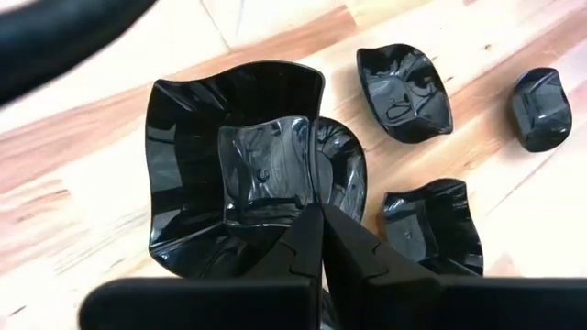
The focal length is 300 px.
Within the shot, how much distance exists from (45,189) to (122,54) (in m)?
0.104

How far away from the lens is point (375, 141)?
10.55 inches

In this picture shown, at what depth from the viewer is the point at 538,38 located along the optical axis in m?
0.363

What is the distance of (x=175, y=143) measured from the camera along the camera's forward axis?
168mm

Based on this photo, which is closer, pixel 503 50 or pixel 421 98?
pixel 421 98

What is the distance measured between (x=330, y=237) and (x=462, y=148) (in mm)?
272

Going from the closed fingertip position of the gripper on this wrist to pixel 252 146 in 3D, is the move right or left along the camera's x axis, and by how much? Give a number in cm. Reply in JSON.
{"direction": "left", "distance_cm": 3.4}

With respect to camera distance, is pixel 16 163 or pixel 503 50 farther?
pixel 503 50

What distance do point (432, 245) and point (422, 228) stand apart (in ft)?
0.062

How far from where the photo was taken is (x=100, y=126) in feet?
0.657

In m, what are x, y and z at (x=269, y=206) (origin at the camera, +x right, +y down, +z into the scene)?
(-0.014, 0.021, 0.162)

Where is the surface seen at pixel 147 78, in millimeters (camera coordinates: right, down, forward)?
(-108, -65, 214)

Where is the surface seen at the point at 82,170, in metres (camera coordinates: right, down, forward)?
(-0.141, 0.001, 0.194)

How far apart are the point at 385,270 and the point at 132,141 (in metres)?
0.200

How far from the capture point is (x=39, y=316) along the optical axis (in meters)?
0.178

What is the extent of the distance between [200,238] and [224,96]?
0.080 metres

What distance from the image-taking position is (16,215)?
180mm

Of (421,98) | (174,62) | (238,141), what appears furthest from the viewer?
(421,98)

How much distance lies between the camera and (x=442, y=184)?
0.272 m

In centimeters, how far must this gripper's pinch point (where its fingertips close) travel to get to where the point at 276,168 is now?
6.1

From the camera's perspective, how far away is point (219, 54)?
23.3 centimetres

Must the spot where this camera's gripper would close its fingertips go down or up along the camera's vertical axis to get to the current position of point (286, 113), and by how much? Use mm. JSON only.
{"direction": "up", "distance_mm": 49}

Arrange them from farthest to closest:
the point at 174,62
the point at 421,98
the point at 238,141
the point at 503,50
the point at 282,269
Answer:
the point at 503,50
the point at 421,98
the point at 174,62
the point at 238,141
the point at 282,269

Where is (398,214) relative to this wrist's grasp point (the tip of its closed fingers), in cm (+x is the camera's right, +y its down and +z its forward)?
(8.1, 2.3, 15.3)

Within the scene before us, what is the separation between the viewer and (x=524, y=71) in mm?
346

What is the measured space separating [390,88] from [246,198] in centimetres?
17.0

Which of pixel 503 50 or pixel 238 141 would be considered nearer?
pixel 238 141
